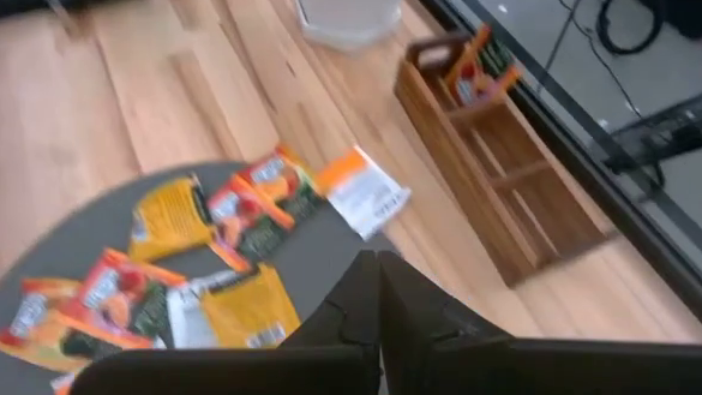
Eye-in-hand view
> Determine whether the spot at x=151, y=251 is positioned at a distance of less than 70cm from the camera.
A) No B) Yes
B) Yes
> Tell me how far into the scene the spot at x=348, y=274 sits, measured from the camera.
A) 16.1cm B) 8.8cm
B) 8.8cm
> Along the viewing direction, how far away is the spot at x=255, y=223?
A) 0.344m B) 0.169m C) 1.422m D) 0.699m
A) 0.344m
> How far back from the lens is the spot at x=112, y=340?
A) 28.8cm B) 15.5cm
A) 28.8cm
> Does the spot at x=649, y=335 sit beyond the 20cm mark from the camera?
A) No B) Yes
B) Yes
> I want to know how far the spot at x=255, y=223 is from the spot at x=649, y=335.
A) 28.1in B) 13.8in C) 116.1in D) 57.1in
B) 13.8in
